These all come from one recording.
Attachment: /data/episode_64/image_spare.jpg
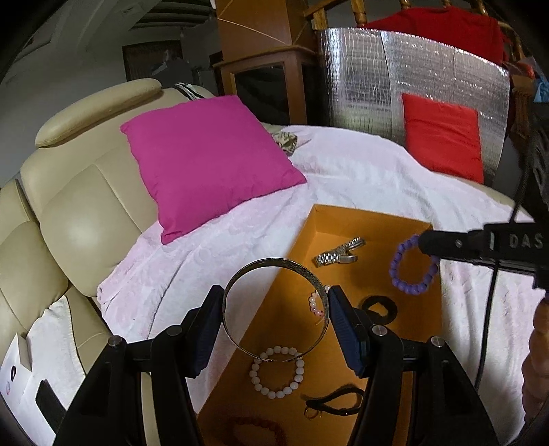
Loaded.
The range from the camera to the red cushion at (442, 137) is 58.4 cm.
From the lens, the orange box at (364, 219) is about 30.7 cm away.
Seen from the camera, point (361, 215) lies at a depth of 30.5 cm.
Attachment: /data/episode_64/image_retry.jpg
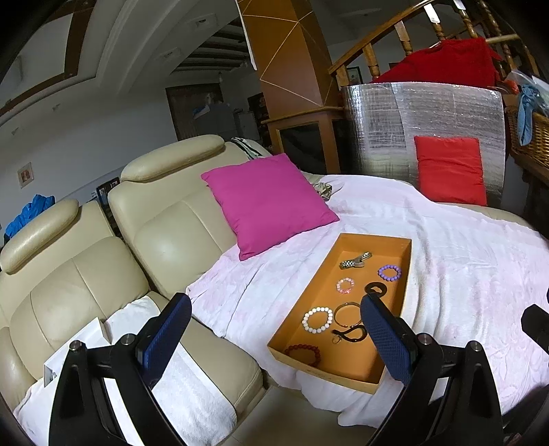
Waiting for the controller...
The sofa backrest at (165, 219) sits 66.8 cm from the camera.
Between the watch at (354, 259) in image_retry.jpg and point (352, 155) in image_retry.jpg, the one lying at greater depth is point (352, 155) in image_retry.jpg.
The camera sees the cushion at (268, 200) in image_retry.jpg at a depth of 70.9 cm.
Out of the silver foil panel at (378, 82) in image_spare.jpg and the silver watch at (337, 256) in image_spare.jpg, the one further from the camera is the silver foil panel.
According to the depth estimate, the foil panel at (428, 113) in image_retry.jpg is 75.5 cm from the camera.
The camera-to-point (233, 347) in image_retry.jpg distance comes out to 43.4 cm.
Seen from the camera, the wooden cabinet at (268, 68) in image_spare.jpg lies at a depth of 72.4 cm.
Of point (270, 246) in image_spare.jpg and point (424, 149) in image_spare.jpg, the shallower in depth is point (270, 246) in image_spare.jpg.
